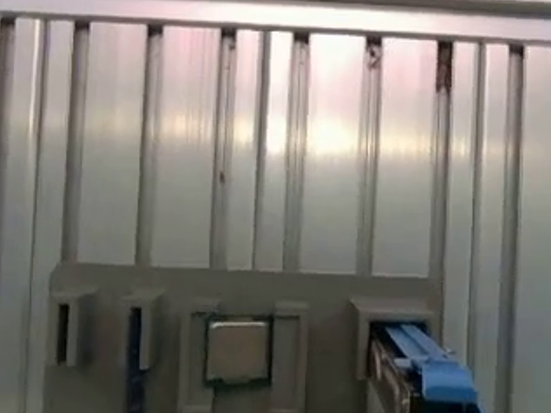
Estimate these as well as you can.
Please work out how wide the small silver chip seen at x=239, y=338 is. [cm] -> 3.2
